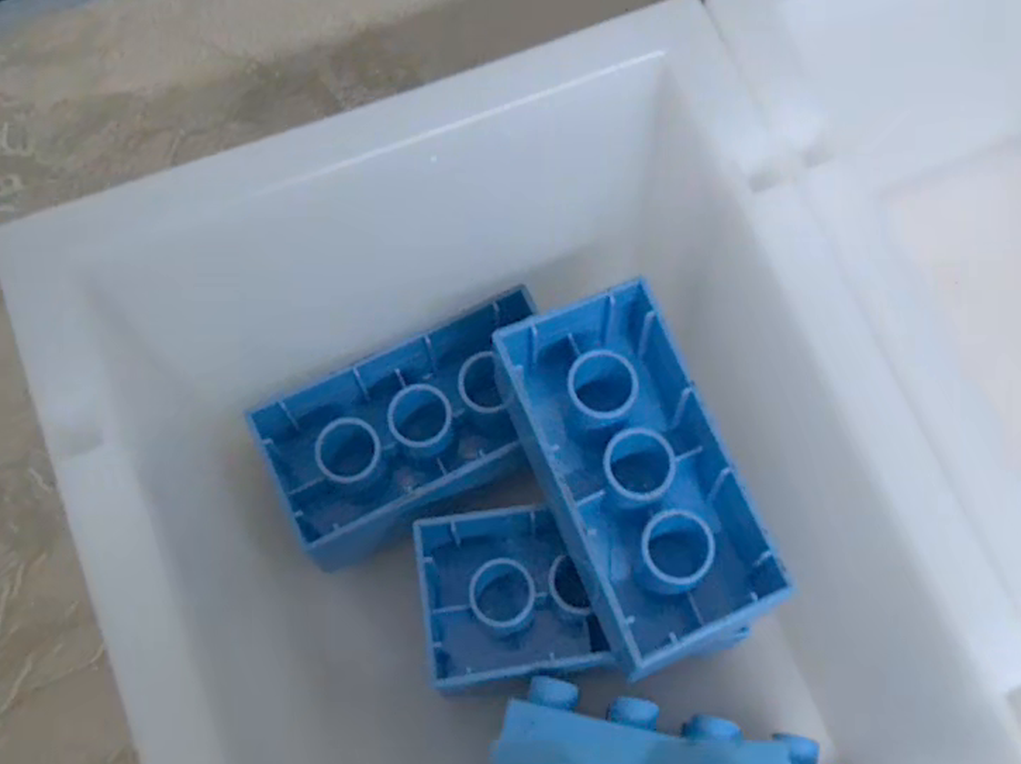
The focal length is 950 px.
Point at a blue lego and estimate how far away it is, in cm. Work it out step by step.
Position in the image: (628, 457)
Endpoints: (556, 513), (718, 441)
Apparent size = √((718 − 556)² + (513 − 441)²) = 177 px
Real size ≈ 3.2 cm
Distance = focal length × real size / apparent size = 950 × 3.2 / 177 = 17.2 cm
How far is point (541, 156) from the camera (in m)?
0.168
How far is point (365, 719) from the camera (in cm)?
20.1
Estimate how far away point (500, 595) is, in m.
0.189
